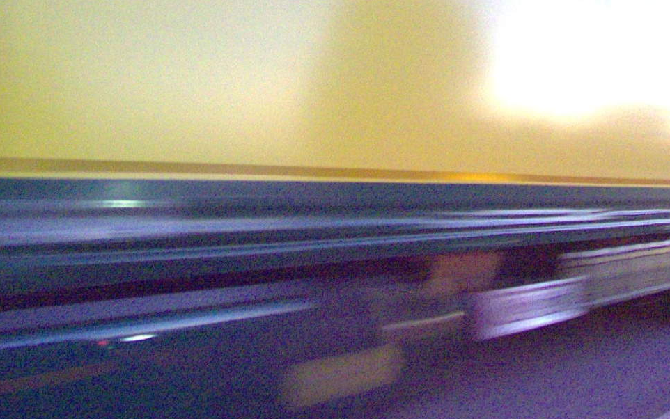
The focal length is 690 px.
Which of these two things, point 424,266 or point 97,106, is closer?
point 97,106

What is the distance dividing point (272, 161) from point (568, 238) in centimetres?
312

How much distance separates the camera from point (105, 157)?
255cm

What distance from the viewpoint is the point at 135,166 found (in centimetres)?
264

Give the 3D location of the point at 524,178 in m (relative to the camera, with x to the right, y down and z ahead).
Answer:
(1.26, -0.21, 4.76)

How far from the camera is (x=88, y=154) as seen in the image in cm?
252

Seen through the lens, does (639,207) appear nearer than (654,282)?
Yes

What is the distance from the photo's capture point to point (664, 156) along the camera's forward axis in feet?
21.1

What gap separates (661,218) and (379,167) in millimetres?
3966

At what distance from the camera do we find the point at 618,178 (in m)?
5.77

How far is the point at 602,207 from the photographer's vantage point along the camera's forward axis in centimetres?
569

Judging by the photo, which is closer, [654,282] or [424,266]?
[424,266]

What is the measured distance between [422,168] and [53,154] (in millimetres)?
2147

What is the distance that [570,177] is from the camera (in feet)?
17.0

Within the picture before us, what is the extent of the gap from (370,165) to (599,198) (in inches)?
111

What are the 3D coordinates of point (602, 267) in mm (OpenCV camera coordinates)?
(2190, 453, 5922)

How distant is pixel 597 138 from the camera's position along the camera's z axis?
5.53 metres

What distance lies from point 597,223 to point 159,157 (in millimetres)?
4056

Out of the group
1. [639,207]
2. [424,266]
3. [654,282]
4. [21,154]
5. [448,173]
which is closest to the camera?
[21,154]

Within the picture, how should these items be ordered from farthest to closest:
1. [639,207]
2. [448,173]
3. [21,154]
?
[639,207] → [448,173] → [21,154]

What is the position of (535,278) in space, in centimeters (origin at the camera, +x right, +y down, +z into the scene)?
(158, 53, 567)

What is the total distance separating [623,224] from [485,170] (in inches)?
84.9

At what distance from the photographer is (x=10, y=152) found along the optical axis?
2329 mm
